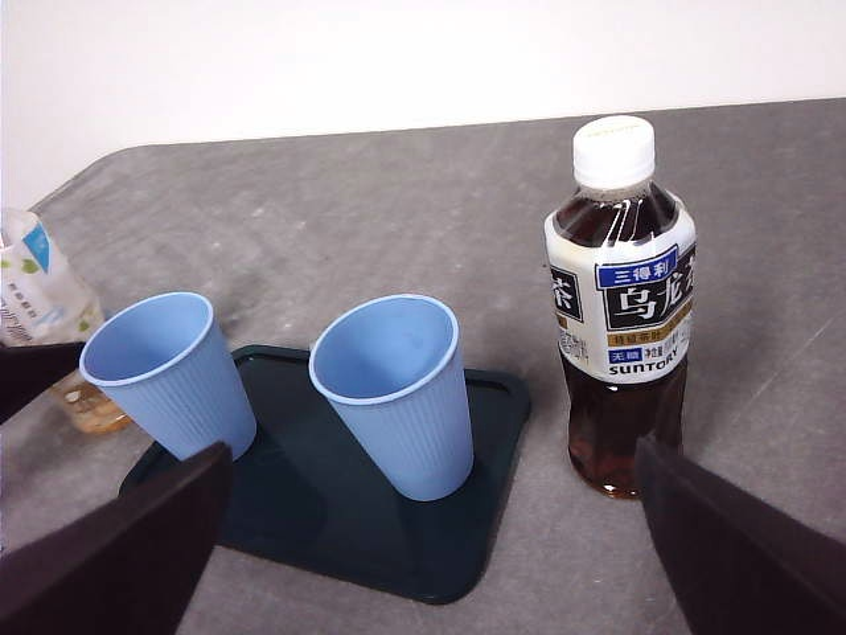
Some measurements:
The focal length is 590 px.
Along where the gripper points, the separation between its tips and the cups is two hundred six millimetres.
With respect to the fingers, the cups is located on the left.
